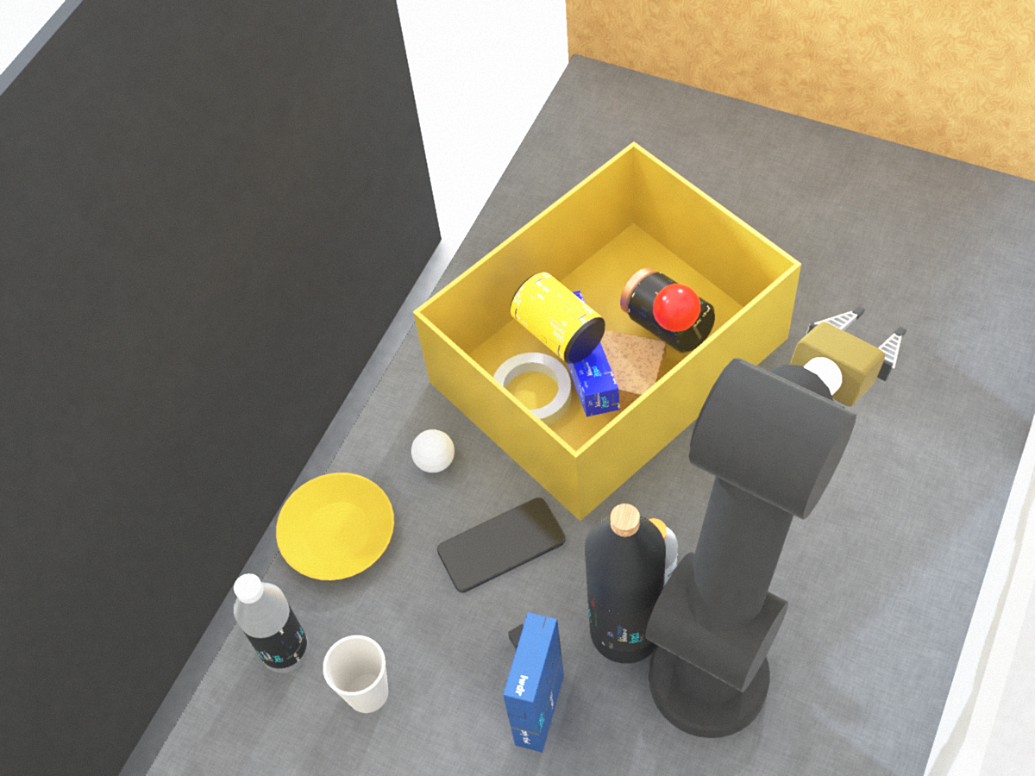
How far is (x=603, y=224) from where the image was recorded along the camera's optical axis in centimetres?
192.3

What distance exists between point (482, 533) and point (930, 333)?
2.223 ft

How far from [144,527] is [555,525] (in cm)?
72.8

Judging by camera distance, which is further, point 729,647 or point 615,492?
point 615,492

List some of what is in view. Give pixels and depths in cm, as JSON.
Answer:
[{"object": "can", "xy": [557, 317], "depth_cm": 171.4}]

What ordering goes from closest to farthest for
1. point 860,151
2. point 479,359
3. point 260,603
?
1. point 260,603
2. point 479,359
3. point 860,151

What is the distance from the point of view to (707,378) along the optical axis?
1.739m

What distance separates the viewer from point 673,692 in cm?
157.3

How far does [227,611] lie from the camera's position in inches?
95.78

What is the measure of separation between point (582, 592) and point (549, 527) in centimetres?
9.7

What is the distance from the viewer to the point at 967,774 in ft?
4.105

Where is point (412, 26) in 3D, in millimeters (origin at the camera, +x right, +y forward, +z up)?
(-249, 3197, 859)

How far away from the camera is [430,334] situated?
1.724 meters

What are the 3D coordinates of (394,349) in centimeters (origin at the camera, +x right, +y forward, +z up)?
(-24.8, 271.0, 7.7)

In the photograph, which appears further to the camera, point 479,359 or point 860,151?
point 860,151

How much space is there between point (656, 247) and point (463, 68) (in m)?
1.311

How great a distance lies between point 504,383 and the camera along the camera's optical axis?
1836 millimetres

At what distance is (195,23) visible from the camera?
1781 millimetres
